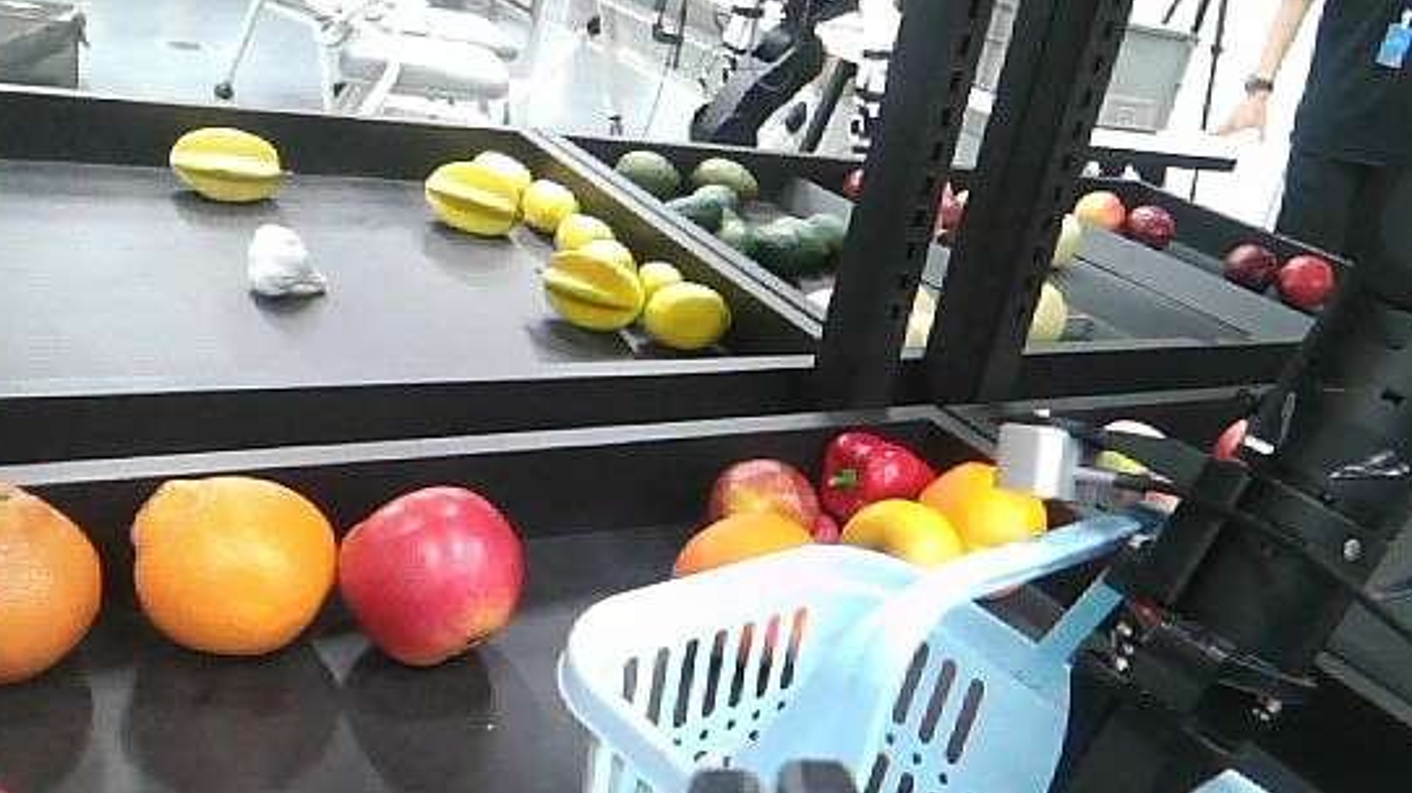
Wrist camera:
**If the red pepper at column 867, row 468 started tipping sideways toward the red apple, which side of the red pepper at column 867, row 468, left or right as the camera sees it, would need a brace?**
Left.

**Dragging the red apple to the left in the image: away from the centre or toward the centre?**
Away from the centre.

